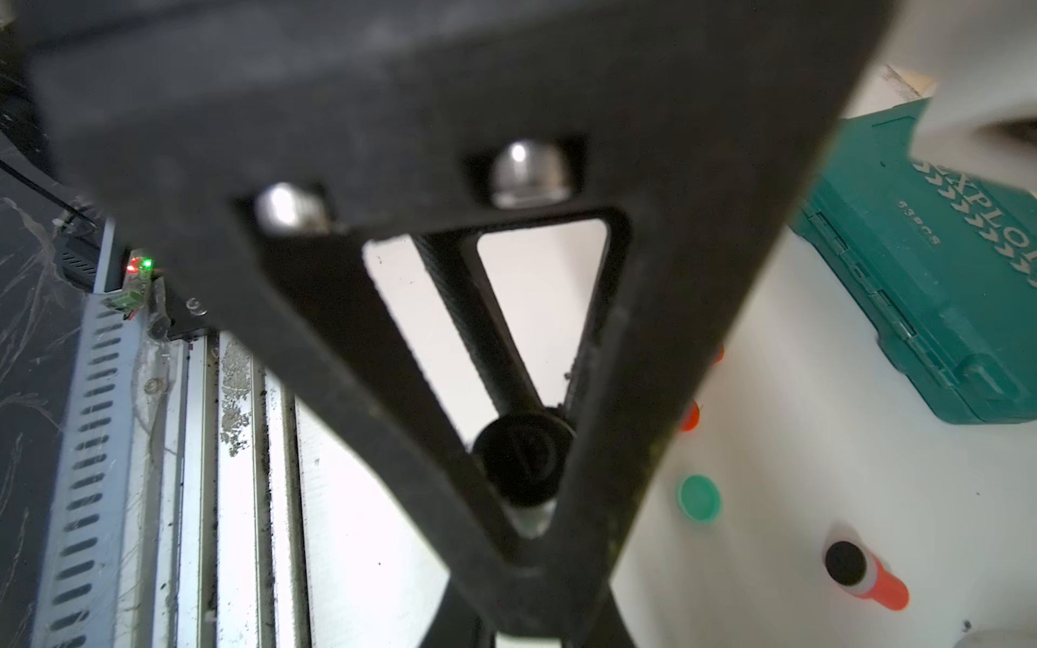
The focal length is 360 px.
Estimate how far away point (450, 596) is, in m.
0.063
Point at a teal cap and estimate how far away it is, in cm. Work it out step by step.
Location: (697, 491)
Endpoints: (684, 513), (714, 484)
Span in pixels = sqrt((714 - 684)^2 + (513 - 484)^2) = 42 px
Real span: about 2.7 cm
Depth = focal length * real span / span in pixels = 360 * 2.7 / 42 = 23.1 cm
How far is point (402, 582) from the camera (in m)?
0.211
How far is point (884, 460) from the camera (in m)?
0.253
